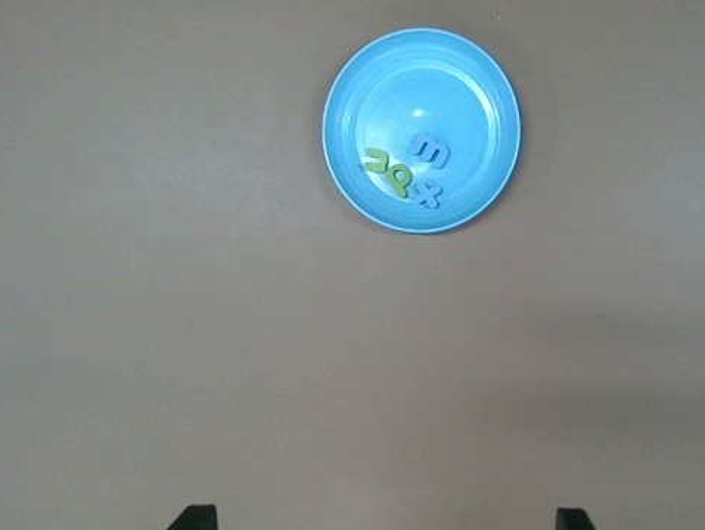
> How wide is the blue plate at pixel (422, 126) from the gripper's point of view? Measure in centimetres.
19.8cm
